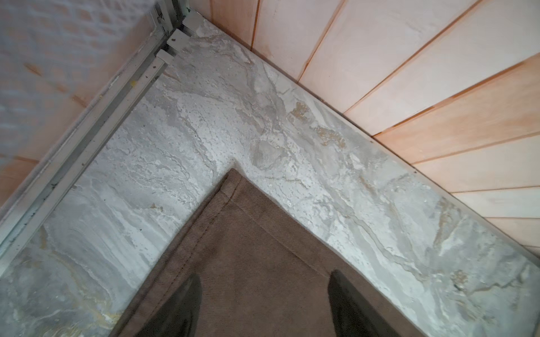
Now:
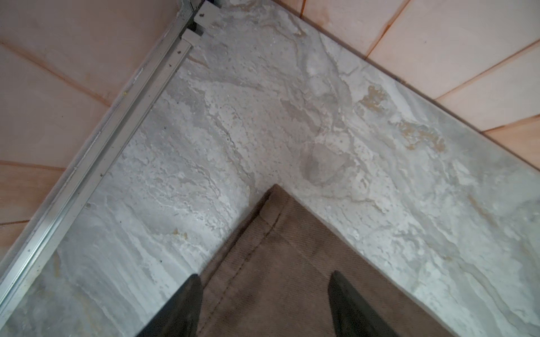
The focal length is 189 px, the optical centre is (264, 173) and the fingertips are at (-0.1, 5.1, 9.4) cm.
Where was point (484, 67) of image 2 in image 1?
[362, 95]
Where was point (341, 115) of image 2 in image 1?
[278, 121]
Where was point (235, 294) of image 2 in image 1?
[202, 249]
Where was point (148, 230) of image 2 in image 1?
[129, 205]
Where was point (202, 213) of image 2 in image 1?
[175, 191]
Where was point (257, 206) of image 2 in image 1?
[219, 184]
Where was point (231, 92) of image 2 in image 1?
[197, 101]
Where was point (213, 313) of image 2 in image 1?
[185, 265]
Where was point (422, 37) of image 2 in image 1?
[327, 73]
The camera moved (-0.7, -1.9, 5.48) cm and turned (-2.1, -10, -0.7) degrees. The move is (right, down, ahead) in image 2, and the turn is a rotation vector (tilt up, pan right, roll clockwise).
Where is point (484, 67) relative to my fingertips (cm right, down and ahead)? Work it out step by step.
Same point in image 1: (362, 95)
Lens distortion: small
With the camera's turn undone = (362, 95) rotated by (2.1, 10, 0.7) degrees = (412, 78)
Parallax in x = 412 - 484 = -72 px
Pixels from centre = 412 - 264 = 148 px
Depth = (focal length * move right - pixels from centre * move ahead) / parallax = (189 * (-0.7) - 148 * 5.48) / (-72) = (-132.3 - 811.04) / (-72) = -943.34 / (-72) = 13.1 cm
Right of the camera ≈ 15.2 cm
Down from the camera ≈ -6.9 cm
From the fingertips = (right, down, depth) - fingertips = (15.2, -6.9, 13.1) - (-0.1, 5.1, 9.4) = (15.3, -12.0, 3.7) cm
Between the fingers? no
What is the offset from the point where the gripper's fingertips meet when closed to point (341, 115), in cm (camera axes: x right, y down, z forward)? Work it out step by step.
Same point in image 1: (278, 121)
Lens distortion: small
With the camera's turn undone = (278, 121) rotated by (2.1, 10, 0.7) degrees = (313, 112)
Parallax in x = 313 - 341 = -28 px
Pixels from centre = 313 - 264 = 49 px
Depth = (focal length * move right - pixels from centre * move ahead) / parallax = (189 * (-0.7) - 49 * 5.48) / (-28) = (-132.3 - 268.52) / (-28) = -400.82 / (-28) = 14.3 cm
Right of the camera ≈ 5.8 cm
Down from the camera ≈ -4.1 cm
From the fingertips = (right, down, depth) - fingertips = (5.8, -4.1, 14.3) - (-0.1, 5.1, 9.4) = (5.9, -9.2, 4.9) cm
Between the fingers? no
